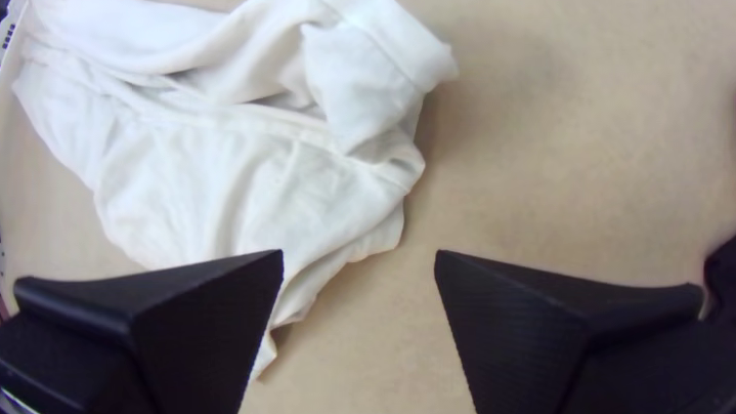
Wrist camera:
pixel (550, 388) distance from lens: 51mm
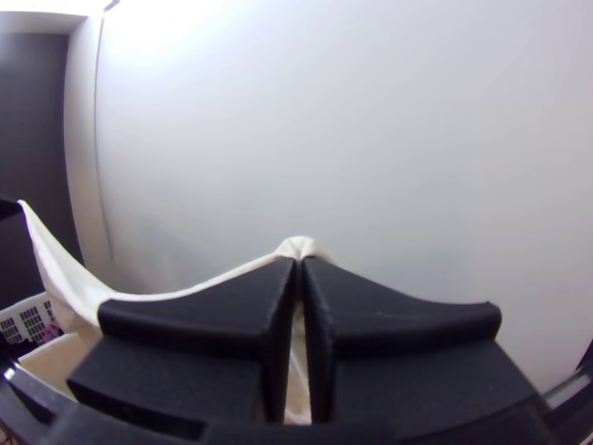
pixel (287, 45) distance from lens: 527mm
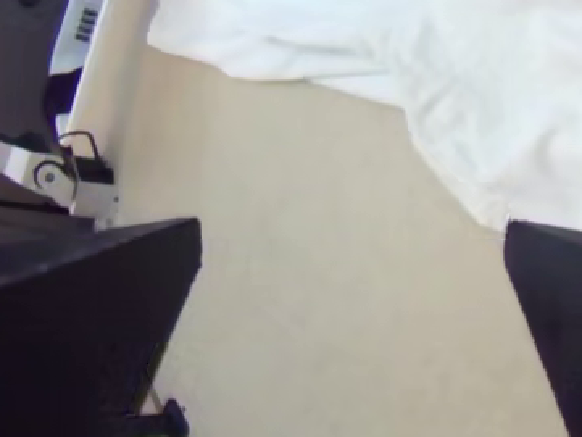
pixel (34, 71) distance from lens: 1398mm
